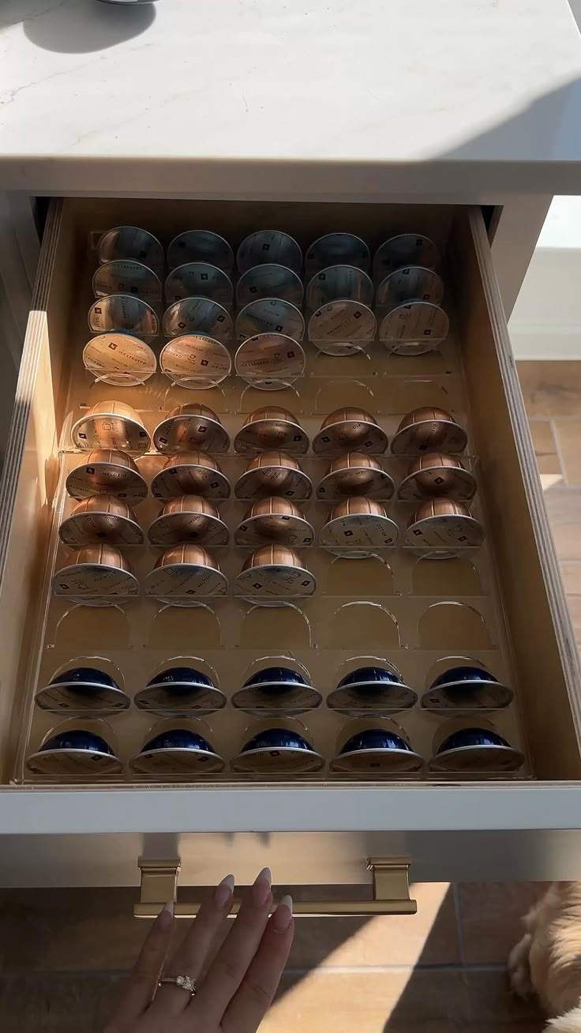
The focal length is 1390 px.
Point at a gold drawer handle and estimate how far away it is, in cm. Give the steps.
Pixel: (312, 909)
Edges: (141, 892), (408, 892)
Size in pixels = 408 − 141 = 267 px
Actual size ≈ 16.1 cm
Distance from the camera = focal length × actual size ÷ size in pixels = 1390 × 16.1 ÷ 267 = 83.8 cm
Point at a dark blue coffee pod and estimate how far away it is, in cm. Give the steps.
Pixel: (74, 755)
Edges: (28, 757), (114, 755)
Size in pixels = √((114 − 28)² + (757 − 755)²) = 86 px
Actual size ≈ 5.6 cm
Distance from the camera = focal length × actual size ÷ size in pixels = 1390 × 5.6 ÷ 86 = 90.5 cm
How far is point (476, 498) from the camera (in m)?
1.064
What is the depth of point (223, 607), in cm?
100.6
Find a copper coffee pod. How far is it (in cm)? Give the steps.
Pixel: (96, 576)
Edges: (53, 576), (135, 577)
Size in pixels = √((135 − 53)² + (577 − 576)²) = 82 px
Actual size ≈ 5.8 cm
Distance from the camera = focal length × actual size ÷ size in pixels = 1390 × 5.8 ÷ 82 = 98.3 cm
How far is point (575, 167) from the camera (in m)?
1.030
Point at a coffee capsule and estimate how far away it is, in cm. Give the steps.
Pixel: (177, 755)
Edges: (131, 758), (220, 756)
Size in pixels = √((220 − 131)² + (758 − 756)²) = 89 px
Actual size ≈ 5.8 cm
Distance from the camera = focal length × actual size ÷ size in pixels = 1390 × 5.8 ÷ 89 = 90.6 cm
